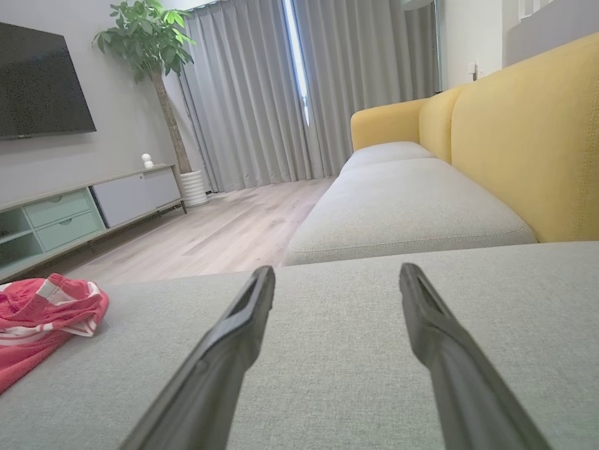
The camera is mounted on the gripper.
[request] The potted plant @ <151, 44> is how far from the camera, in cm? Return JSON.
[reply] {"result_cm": 309.2}
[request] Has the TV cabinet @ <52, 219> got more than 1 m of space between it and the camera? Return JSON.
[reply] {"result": true}
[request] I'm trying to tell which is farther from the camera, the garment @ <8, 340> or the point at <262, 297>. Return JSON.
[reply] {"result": "garment @ <8, 340>"}
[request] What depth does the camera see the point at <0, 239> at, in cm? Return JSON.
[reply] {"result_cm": 179.7}
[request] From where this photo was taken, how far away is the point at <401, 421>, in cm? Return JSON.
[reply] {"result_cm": 20.2}
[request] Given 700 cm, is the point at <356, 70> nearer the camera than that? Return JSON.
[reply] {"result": true}
